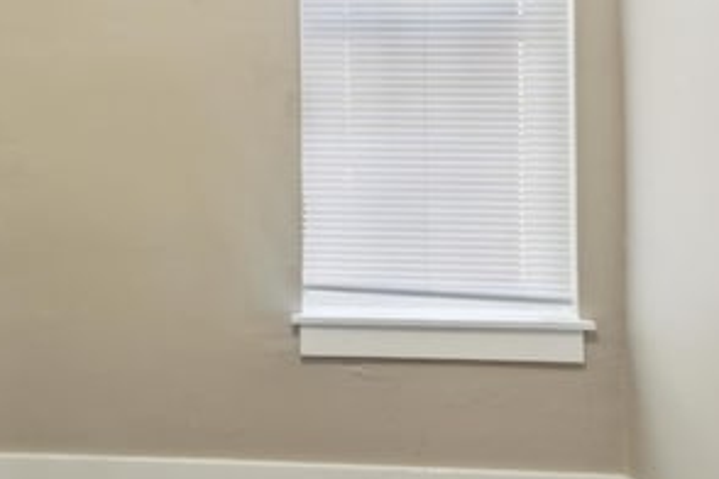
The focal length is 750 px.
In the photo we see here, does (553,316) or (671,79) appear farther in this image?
(553,316)

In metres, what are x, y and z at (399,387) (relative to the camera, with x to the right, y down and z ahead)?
(0.09, 0.35, 1.97)

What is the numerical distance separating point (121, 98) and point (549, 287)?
1.17 metres

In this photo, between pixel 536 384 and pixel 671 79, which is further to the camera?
pixel 536 384

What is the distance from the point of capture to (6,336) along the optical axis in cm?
188

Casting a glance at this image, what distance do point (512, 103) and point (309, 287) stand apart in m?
0.69

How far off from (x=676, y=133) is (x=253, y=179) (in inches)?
37.3

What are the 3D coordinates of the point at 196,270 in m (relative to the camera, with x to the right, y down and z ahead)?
(-0.42, 0.07, 1.91)

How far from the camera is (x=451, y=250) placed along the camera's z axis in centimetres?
198

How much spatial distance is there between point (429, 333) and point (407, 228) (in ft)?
0.85

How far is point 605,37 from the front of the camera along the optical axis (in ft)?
6.17

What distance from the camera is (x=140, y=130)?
6.02 ft

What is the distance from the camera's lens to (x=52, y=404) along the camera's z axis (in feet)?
6.28

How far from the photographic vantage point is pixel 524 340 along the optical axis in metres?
1.96

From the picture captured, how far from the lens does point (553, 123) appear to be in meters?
1.93

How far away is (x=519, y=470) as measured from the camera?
2017 millimetres

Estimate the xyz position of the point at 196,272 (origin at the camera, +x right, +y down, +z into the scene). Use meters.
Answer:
(-0.42, 0.08, 1.91)

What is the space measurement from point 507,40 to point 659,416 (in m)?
0.92

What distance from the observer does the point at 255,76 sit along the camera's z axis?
184 cm

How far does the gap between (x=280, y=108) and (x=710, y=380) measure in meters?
1.07
